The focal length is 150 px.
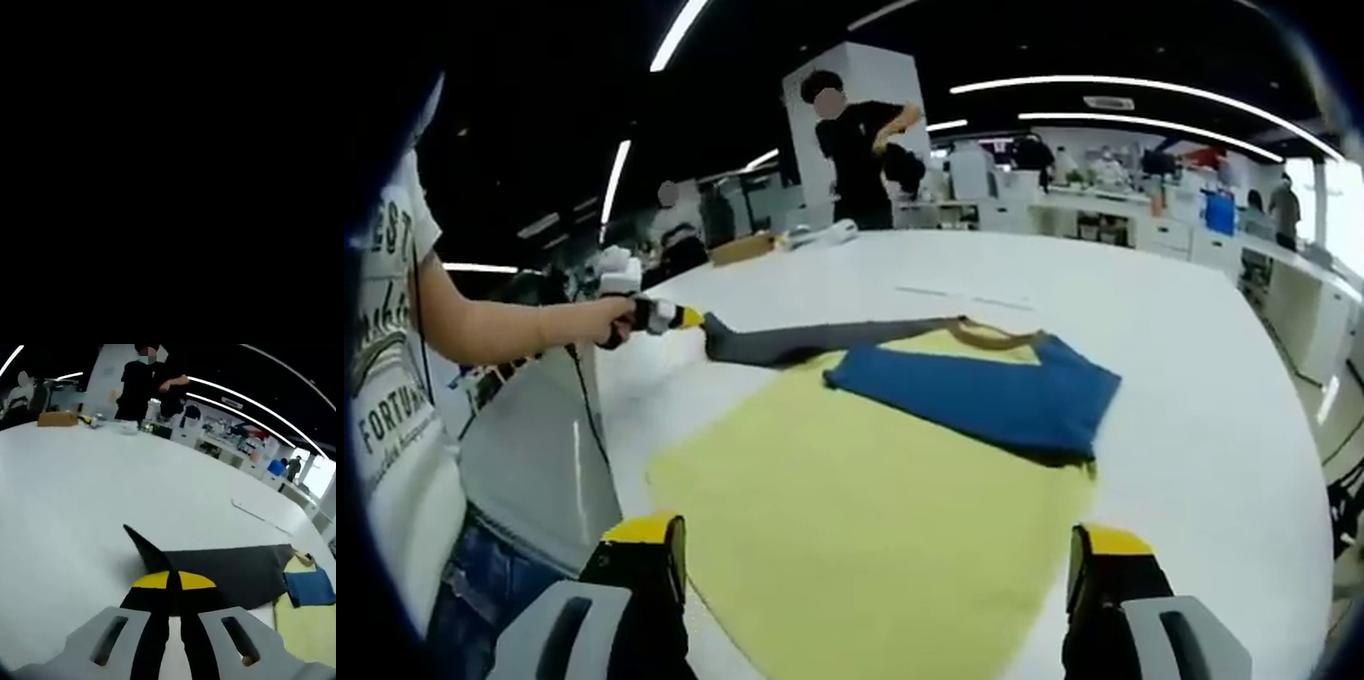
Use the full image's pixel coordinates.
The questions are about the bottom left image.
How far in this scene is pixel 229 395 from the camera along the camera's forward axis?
3738 mm

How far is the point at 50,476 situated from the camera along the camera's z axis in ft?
0.957

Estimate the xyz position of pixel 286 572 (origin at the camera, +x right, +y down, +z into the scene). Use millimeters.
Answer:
(267, 140, 243)

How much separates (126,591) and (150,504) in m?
0.198

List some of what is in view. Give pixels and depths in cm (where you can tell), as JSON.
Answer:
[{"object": "template", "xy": [312, 625]}, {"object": "cardboard box", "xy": [57, 418]}, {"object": "grey fabric", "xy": [222, 569], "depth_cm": 22.1}, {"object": "white table", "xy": [67, 505], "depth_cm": 23.9}]

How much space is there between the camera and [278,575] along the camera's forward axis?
22.5 centimetres

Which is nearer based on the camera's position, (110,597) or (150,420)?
(110,597)

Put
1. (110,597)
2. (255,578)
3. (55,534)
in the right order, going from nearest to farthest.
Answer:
(110,597) < (55,534) < (255,578)

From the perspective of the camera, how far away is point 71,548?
0.576 feet

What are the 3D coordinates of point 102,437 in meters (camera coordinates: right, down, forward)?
(-0.353, -0.392, 0.677)

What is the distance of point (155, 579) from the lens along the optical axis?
0.325ft

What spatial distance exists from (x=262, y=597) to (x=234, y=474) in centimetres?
73.7

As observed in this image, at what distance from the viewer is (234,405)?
408.3 centimetres

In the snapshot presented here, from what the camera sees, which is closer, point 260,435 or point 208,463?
point 208,463

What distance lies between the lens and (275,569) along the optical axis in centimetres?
24.0

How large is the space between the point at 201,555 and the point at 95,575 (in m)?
0.162

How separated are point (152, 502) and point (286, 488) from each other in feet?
12.098

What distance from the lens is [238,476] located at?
2.472 feet
